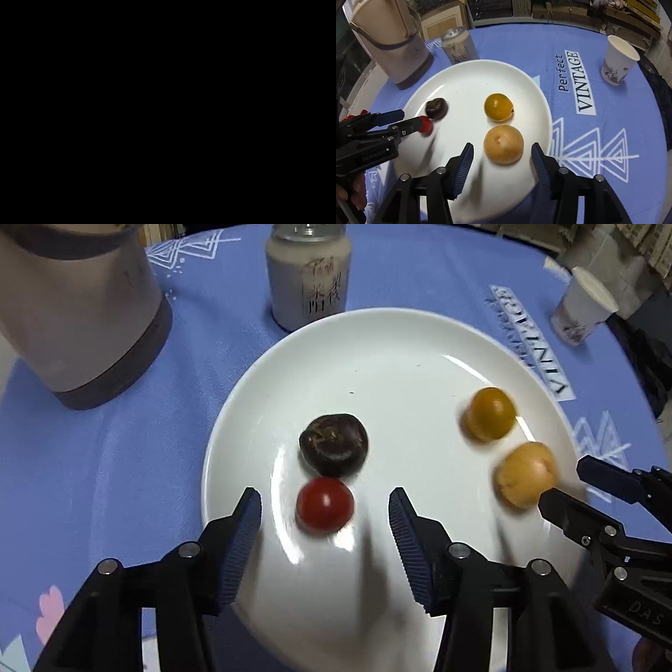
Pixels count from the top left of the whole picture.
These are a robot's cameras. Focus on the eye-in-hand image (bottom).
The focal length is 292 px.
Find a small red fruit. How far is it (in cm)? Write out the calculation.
Location: (324, 504)
Edge pixels: (295, 506), (353, 506)
Span in the image = 353 - 295 = 58 px
Physical span ≈ 3.0 cm
Depth = focal length × physical span / span in the image = 292 × 3.0 / 58 = 15.1 cm
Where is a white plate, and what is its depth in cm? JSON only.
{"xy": [399, 353], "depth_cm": 21.5}
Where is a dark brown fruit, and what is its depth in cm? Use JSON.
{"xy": [333, 444], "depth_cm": 16.0}
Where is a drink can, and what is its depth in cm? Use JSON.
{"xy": [307, 270], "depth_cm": 17.8}
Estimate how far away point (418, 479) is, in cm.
17.7
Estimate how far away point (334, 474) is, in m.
0.16
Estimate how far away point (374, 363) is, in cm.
21.2
